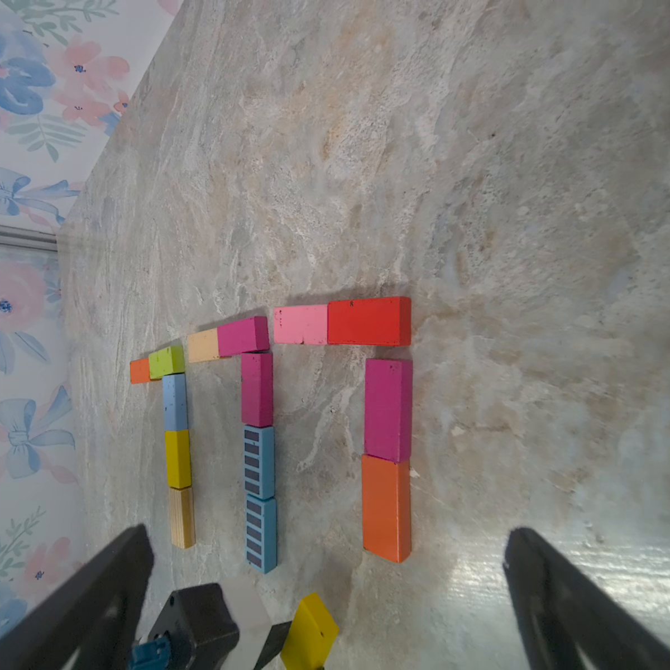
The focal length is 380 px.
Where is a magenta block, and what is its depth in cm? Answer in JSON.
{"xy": [388, 410], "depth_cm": 24.8}
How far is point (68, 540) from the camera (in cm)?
73.4
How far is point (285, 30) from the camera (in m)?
0.337
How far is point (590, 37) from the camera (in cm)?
18.9
